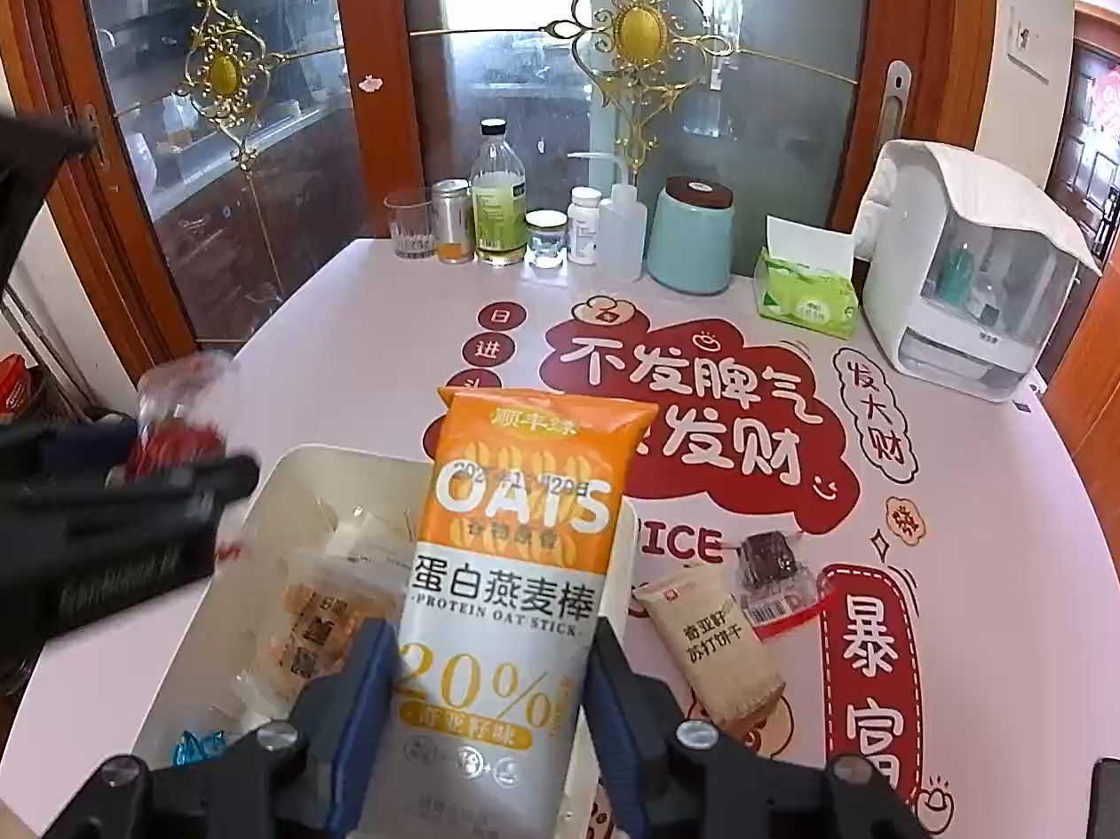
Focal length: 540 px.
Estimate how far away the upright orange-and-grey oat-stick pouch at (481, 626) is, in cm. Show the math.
Physical size ≈ 4.0 cm
Endpoints: (403, 610), (589, 650)
Size in the image = √((589 - 403)² + (650 - 610)²) = 190 px
Distance from the camera = focal length × physical size / size in the image = 540 × 4.0 / 190 = 11.4 cm
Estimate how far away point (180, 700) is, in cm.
27.1
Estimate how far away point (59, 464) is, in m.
0.151
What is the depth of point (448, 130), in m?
0.647
